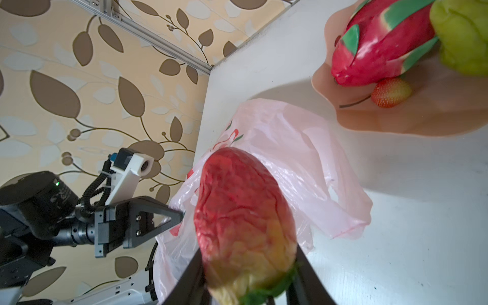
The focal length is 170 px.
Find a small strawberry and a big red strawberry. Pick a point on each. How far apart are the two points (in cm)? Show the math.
Small strawberry: pixel (391, 92), depth ~ 21.0 cm
Big red strawberry: pixel (243, 211), depth ~ 7.1 cm
Gap in the image plane ~ 19.8 cm
Depth gap = 21.0 - 7.1 = 13.9 cm
Distance = sqrt(gap in the image plane**2 + depth gap**2) = sqrt(19.8**2 + 13.9**2) = 24.2 cm
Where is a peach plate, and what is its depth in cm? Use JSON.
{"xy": [435, 113], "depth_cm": 19.2}
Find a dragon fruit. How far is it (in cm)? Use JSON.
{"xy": [382, 50], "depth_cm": 19.5}
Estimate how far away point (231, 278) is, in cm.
6.2
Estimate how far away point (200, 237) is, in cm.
7.2
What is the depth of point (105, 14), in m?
0.624
